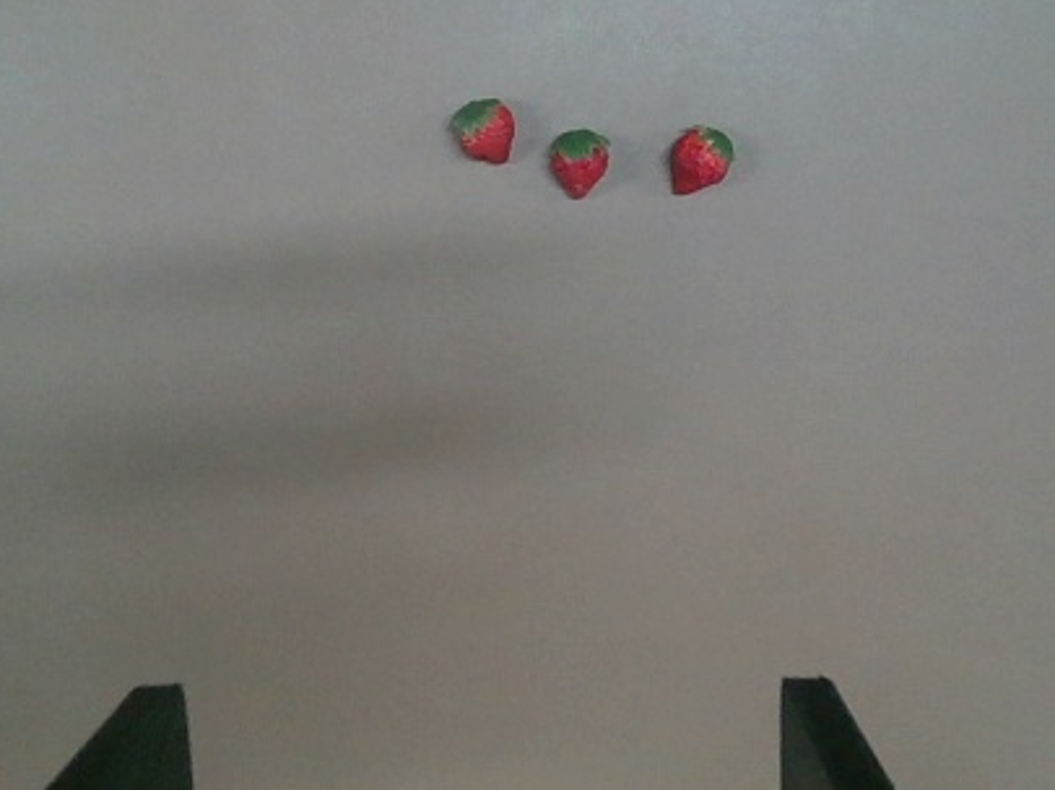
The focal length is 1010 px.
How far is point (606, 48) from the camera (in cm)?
54.3
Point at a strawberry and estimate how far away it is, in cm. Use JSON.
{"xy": [583, 149], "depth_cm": 53.7}
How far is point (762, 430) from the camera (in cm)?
59.5
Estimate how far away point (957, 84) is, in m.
0.547
